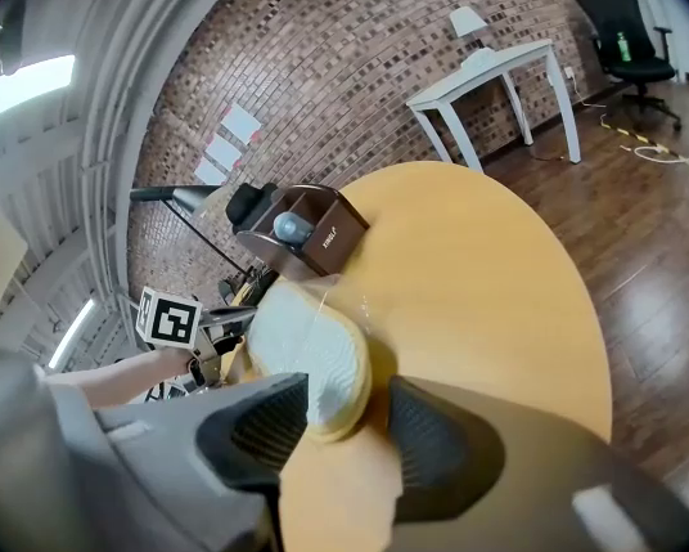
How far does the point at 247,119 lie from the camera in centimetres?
115.2

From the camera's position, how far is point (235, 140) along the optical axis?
4.131ft

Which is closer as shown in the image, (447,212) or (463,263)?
(463,263)

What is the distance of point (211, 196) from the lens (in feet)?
1.60

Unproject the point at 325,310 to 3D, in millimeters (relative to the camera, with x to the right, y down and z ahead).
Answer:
(-16, 29, 161)

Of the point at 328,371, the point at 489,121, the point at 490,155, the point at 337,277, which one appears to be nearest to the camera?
the point at 328,371

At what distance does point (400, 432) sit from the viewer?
0.245ft

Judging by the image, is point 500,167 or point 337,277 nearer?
point 337,277

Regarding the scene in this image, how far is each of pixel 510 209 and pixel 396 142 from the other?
1502 millimetres

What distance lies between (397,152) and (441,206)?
145.4 cm

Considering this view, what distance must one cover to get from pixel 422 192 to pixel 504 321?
18.6cm

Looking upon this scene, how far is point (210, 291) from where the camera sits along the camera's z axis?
8.225 ft

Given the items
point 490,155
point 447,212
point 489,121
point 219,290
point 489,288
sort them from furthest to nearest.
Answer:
1. point 219,290
2. point 490,155
3. point 489,121
4. point 447,212
5. point 489,288

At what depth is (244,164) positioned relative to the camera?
1.39 metres

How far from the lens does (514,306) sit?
0.267ft

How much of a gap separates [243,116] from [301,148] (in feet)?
1.74

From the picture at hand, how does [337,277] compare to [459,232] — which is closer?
[459,232]

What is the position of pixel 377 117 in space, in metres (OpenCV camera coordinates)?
(0.229, -1.126, 1.143)

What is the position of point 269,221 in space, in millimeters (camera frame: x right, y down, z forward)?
(-113, -81, 275)

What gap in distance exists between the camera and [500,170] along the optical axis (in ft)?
3.71

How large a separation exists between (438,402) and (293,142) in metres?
1.68

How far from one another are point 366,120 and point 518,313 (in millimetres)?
1569

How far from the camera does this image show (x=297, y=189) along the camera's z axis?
259 millimetres
